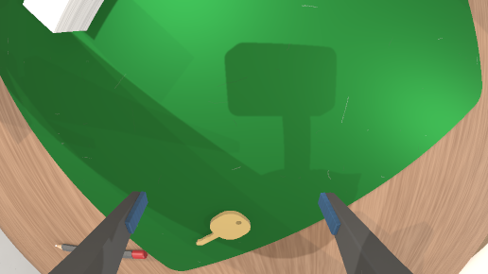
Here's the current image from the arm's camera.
The lateral offset of the key at pixel (227, 227) from the gripper fingertips is 0.003m to the left.
The in-plane displacement between the gripper axis and the surface at (427, 235) amounts to 0.241m to the right and 0.125m down.
For alignment with the surface at (359, 3), the direction of travel is right.
The axial distance from the jaws to the key at pixel (227, 227) is 0.030m.
In the gripper's forward direction, the gap from the tips to the surface at (359, 3) measures 0.029m.
